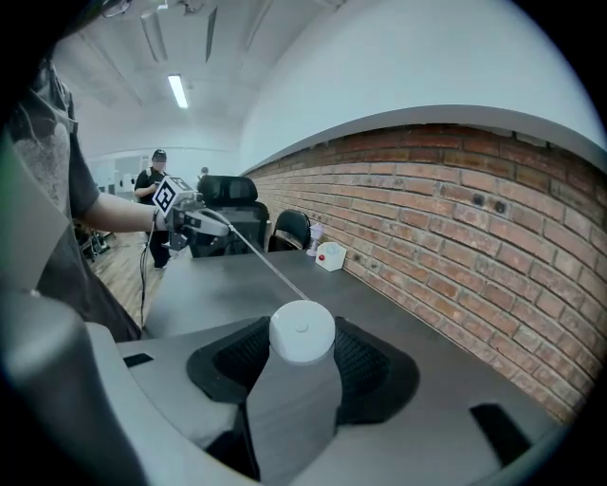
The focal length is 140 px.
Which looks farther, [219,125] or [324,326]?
[219,125]

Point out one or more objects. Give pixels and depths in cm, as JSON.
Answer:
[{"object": "round white tape measure", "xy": [302, 330], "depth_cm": 9.5}, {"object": "thin white tape", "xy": [262, 260], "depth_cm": 69.5}]

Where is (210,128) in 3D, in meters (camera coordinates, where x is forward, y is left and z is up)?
(2.581, 2.338, 2.910)

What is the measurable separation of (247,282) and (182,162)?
4035 mm

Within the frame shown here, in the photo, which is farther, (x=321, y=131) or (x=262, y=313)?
(x=321, y=131)

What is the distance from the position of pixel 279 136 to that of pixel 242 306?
1.308 meters

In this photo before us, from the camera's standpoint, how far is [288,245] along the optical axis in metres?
1.025

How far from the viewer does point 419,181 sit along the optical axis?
406 mm

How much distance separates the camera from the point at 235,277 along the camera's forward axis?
52.8 cm

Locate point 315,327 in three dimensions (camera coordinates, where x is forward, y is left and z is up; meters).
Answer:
(0.097, -0.008, -0.060)

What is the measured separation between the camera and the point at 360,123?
0.466m

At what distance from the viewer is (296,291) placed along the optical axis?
500mm

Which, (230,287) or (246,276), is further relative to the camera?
(246,276)

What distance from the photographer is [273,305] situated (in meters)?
0.428

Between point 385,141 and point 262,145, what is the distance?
1.496 meters

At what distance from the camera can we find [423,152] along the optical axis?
0.371 m

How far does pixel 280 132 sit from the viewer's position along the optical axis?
1042mm

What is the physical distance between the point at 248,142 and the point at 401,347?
3.146 metres
